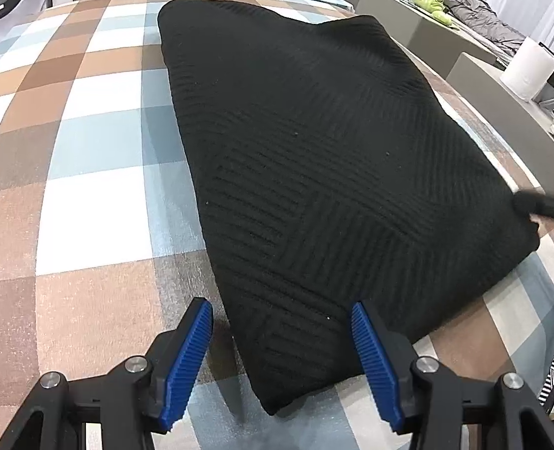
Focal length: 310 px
[request] Depth of point (284,199) from the viewer?
1) 16 cm
2) 9 cm
[reply] 1
[request] camera to point (477,325) distance pls
1) 10 cm
2) 18 cm
[reply] 2
[request] Estimate the distance between the camera and point (343,43).
1) 32 cm
2) 17 cm
[reply] 1
[request] Straight-line distance, point (343,43) to point (477,325)?
1) 51 cm
2) 33 cm
[reply] 2
